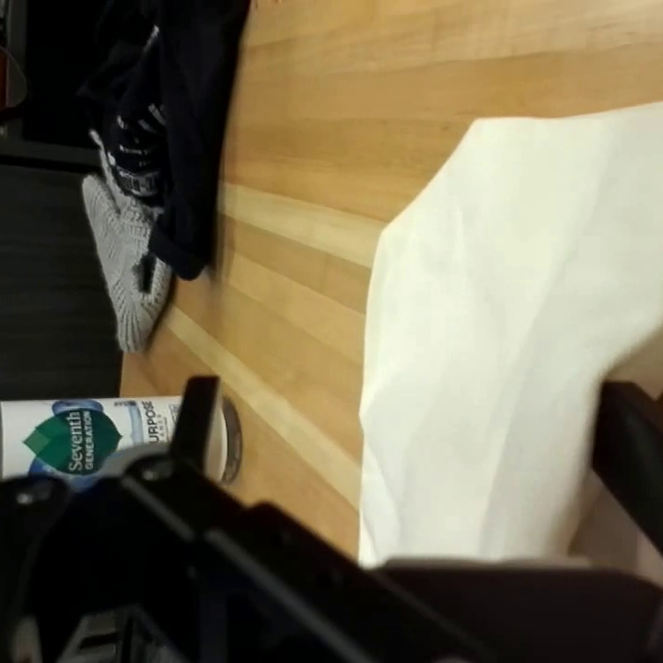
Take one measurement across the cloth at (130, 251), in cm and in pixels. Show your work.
Actual span ≈ 16.3 cm
Endpoints: (113, 178), (151, 333)
Span in the image = √((151 - 113)² + (333 - 178)²) = 160 px
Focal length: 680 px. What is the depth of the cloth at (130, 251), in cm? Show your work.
Depth = focal length × actual span / span in the image = 680 × 16.3 / 160 = 69.3 cm
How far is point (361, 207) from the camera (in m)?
0.378
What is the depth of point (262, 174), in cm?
49.3
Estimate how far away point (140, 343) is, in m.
0.734
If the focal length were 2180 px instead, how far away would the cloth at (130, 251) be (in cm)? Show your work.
Depth = focal length × actual span / span in the image = 2180 × 16.3 / 160 = 222.1 cm
